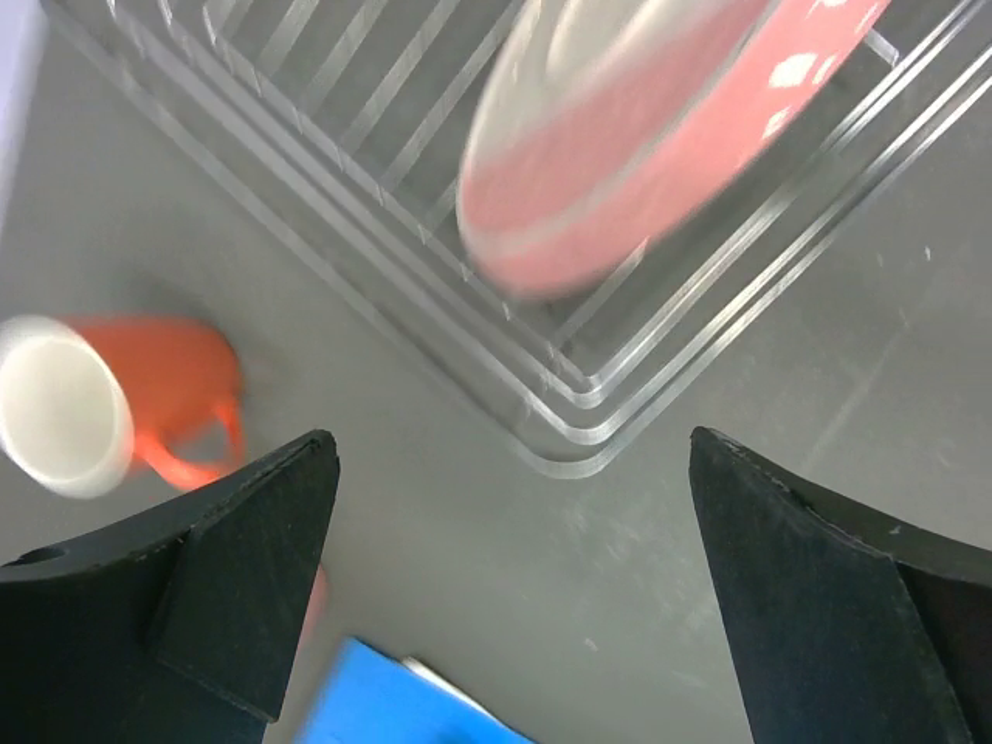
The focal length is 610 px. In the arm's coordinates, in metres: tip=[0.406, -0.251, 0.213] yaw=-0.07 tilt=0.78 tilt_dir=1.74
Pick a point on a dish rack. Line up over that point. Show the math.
Dish rack: pixel (326, 109)
Where the gripper would land: (591, 367)
Error right in the image ≈ -0.145 m
Error up in the image ≈ 0.143 m
Image right, in the arm's axes = (cos(yaw), sin(yaw)) = (cos(-0.07), sin(-0.07)) = (0.998, -0.070)
Image up, in the arm's axes = (-sin(yaw), cos(yaw)) = (0.070, 0.998)
Move = error right × image right + error up × image up = -0.145 × (0.998, -0.070) + 0.143 × (0.070, 0.998) = (-0.135, 0.153) m
Target = tip + move = (0.406, -0.251) + (-0.135, 0.153) = (0.271, -0.098) m
Length of the move = √((-0.135)² + 0.153²) = 0.204 m
Lined up before the move (within 0.02 m)? 0.204 ≥ 0.02, so no
